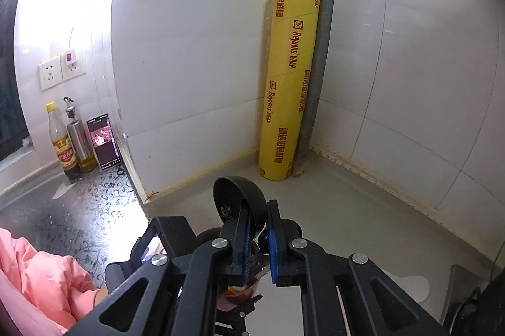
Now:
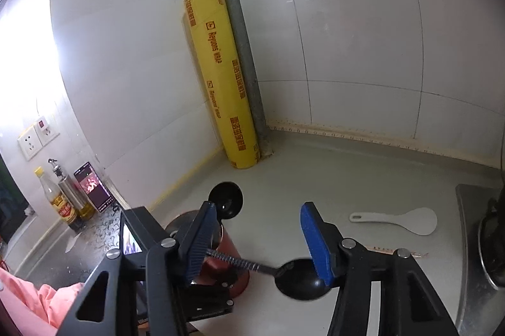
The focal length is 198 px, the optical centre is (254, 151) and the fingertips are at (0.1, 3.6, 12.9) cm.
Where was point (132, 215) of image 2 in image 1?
[167, 222]
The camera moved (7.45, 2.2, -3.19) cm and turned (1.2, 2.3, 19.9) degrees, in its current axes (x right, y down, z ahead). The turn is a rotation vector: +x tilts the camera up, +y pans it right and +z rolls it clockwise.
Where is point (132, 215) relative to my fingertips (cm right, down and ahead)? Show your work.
In image 1: (167, 222)
Lens distortion: too large to triangulate
Estimated depth ~ 16.4 cm
Right of the camera ~ -12.4 cm
Down from the camera ~ 6.5 cm
From the fingertips = (right, down, depth) - fingertips = (-12.4, 6.5, 16.4) - (0.1, 3.6, 12.9) = (-12.5, 2.9, 3.5) cm
Between the fingers? no
